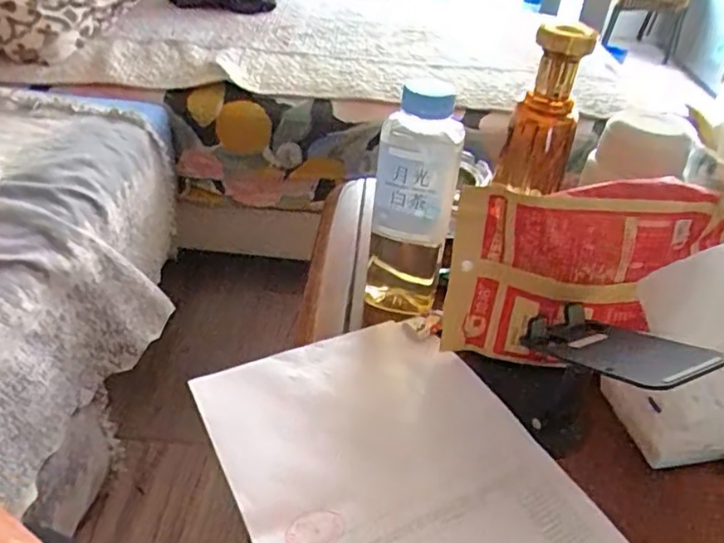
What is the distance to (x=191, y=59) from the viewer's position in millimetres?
1079

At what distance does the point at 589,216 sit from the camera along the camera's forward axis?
430mm

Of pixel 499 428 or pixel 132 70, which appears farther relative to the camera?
pixel 132 70

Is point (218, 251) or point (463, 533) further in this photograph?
point (218, 251)

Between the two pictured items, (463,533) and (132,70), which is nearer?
(463,533)

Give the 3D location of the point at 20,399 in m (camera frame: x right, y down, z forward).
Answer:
(-0.333, 0.125, 0.597)

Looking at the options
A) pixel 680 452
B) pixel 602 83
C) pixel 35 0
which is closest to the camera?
pixel 680 452

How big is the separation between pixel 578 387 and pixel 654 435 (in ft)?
0.223

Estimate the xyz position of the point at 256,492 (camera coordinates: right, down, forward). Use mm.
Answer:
(-69, 144, 393)

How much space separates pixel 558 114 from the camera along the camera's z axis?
516 mm

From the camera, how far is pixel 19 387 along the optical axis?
1.946ft

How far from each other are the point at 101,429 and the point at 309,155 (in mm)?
548

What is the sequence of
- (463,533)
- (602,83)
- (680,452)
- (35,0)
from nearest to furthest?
(463,533) < (680,452) < (35,0) < (602,83)

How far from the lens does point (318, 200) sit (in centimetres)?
110.3

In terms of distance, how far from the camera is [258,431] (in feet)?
1.420

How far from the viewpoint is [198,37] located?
1207 millimetres

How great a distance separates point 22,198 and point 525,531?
62.0 centimetres

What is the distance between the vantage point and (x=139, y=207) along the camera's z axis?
851mm

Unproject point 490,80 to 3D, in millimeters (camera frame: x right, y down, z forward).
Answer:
(264, -391, 1217)

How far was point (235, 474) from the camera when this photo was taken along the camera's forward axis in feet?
1.320

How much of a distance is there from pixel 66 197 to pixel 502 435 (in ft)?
1.844

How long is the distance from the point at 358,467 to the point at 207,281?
664mm

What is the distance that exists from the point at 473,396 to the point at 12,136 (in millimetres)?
704
